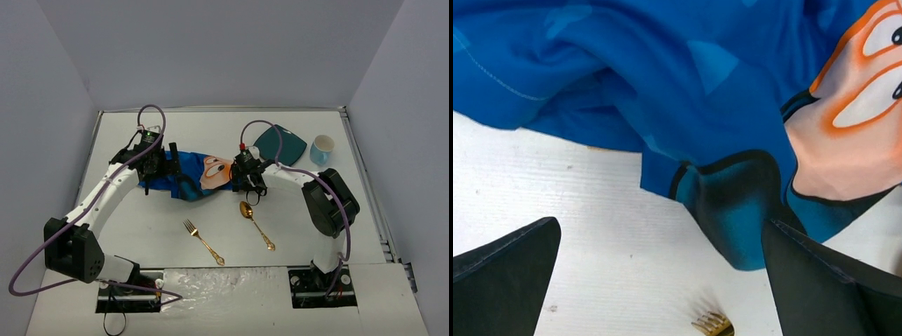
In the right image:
Input: Depth of the slim gold metal fork located at <725, 334> from the viewer (inches)?
Output: 12.5
Input: hey which is further back, the crumpled blue cartoon-print cloth placemat located at <659, 76> or the spot at <655, 248>
Output: spot at <655, 248>
Input: Estimate how far the slim gold metal fork located at <725, 334> lies from the crumpled blue cartoon-print cloth placemat located at <659, 76> in the physical scene. [inches]
Output: 9.9
